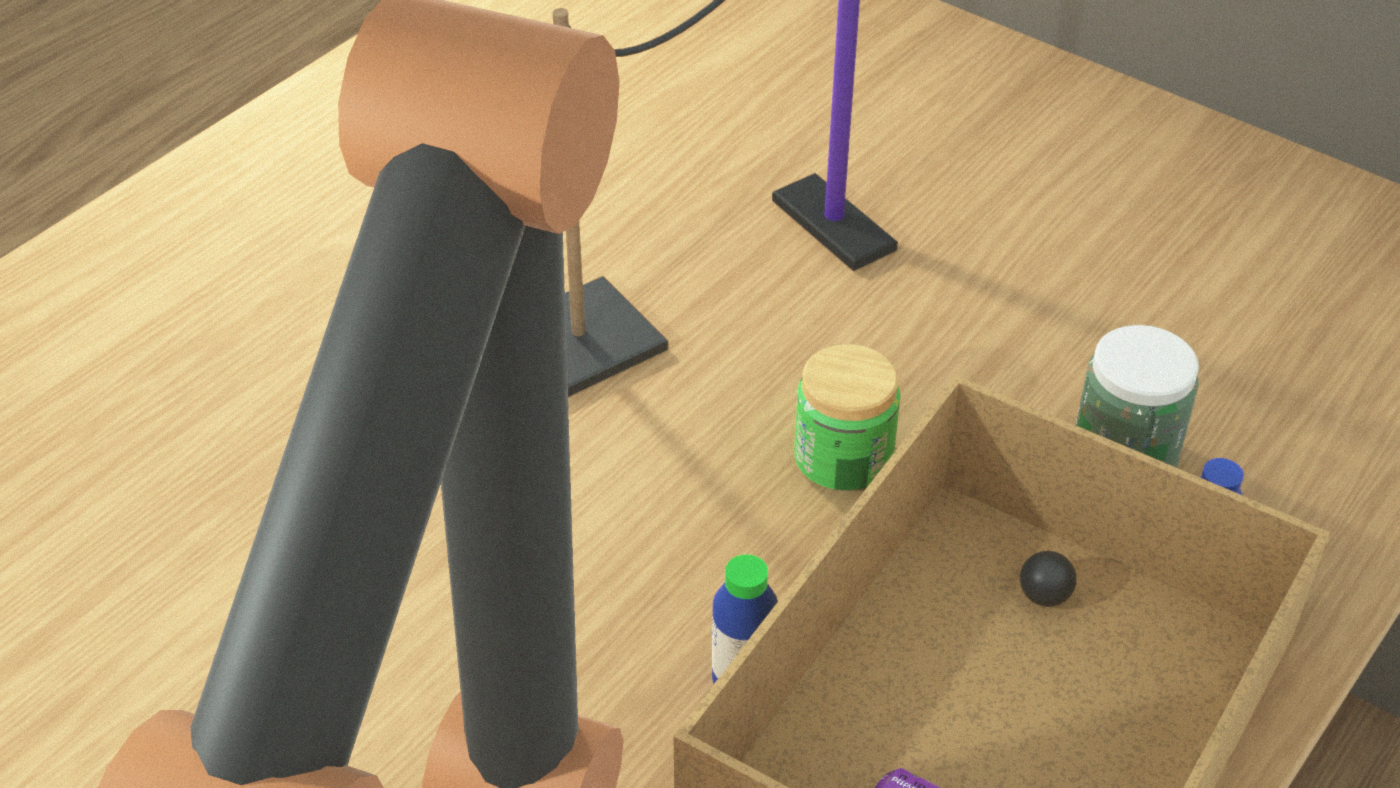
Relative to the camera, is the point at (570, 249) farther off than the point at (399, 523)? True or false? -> true
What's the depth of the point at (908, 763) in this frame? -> 4.4 ft
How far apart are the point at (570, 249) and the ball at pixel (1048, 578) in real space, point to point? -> 1.6 ft
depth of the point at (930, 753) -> 4.4 ft
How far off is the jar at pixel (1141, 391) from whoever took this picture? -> 4.7 ft
